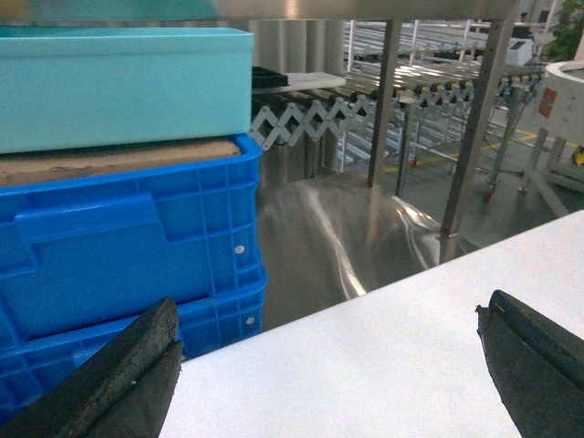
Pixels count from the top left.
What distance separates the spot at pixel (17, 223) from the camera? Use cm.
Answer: The image puts the spot at pixel (17, 223) at a depth of 28.8 cm.
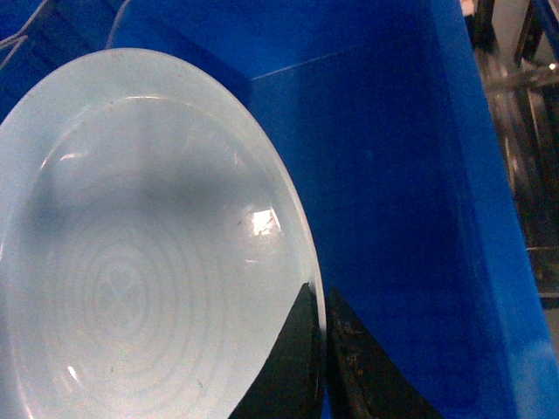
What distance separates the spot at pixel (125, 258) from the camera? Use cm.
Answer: The image puts the spot at pixel (125, 258) at a depth of 14.1 cm.
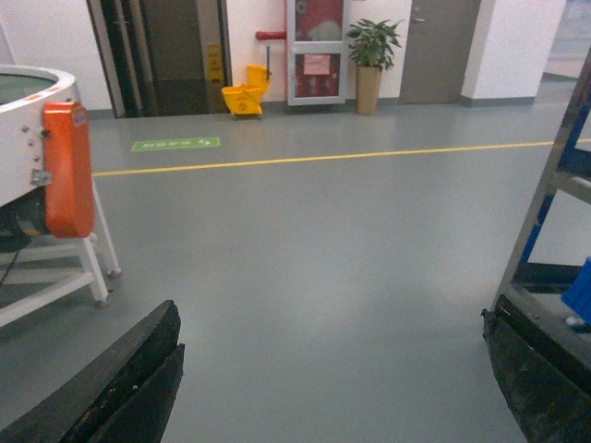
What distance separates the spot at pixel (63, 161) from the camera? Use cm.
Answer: The image puts the spot at pixel (63, 161) at a depth of 110.8 cm.
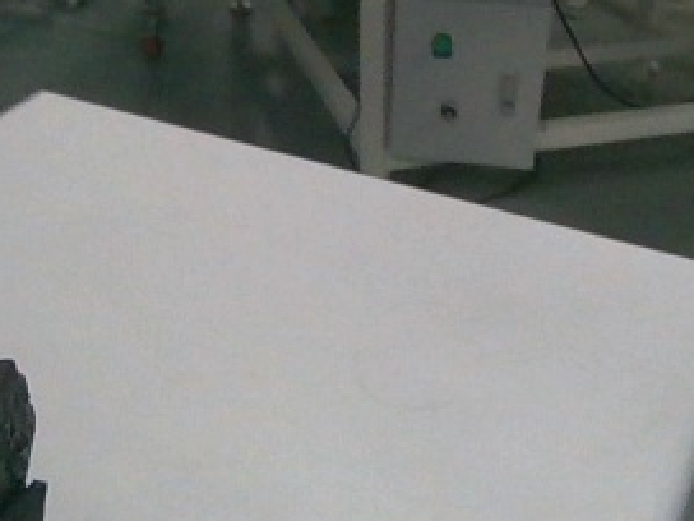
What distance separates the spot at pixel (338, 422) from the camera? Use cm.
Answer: The image puts the spot at pixel (338, 422) at a depth of 46.9 cm.
